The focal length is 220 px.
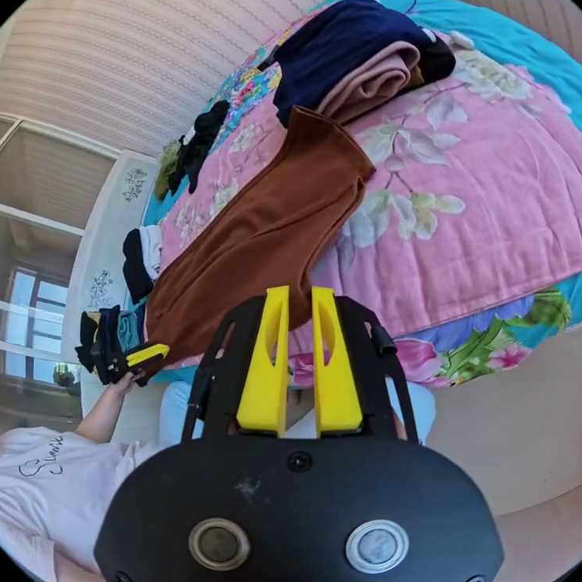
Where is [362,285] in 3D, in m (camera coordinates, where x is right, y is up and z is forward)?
(0.084, 0.007, 0.250)

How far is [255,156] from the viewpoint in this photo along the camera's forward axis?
487 mm

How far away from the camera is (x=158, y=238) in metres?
0.906

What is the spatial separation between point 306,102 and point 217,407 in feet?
1.329

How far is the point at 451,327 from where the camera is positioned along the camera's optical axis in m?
0.183

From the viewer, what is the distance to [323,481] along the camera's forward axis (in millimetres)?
39

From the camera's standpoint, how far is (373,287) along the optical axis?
0.240 m

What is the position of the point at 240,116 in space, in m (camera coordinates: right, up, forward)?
(-0.197, 0.649, 0.664)

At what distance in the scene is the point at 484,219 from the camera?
157mm

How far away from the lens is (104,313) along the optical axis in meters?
0.799

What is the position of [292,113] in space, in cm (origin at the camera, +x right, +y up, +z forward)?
(0.0, 28.5, 28.8)

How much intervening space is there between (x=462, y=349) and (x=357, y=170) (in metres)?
0.262

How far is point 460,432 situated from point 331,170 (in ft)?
2.552

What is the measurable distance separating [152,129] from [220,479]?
2224 millimetres

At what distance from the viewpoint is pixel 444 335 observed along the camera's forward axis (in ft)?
0.622

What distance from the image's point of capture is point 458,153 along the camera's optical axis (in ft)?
0.591

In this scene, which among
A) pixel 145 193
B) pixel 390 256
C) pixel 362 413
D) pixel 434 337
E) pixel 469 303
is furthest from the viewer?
pixel 145 193

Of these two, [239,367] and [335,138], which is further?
[335,138]

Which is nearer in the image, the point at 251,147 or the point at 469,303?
the point at 469,303

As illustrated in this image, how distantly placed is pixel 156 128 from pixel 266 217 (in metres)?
1.892

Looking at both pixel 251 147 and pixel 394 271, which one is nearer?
pixel 394 271

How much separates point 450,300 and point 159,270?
98.8 centimetres

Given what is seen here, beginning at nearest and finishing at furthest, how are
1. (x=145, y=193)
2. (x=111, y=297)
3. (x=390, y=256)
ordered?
1. (x=390, y=256)
2. (x=111, y=297)
3. (x=145, y=193)
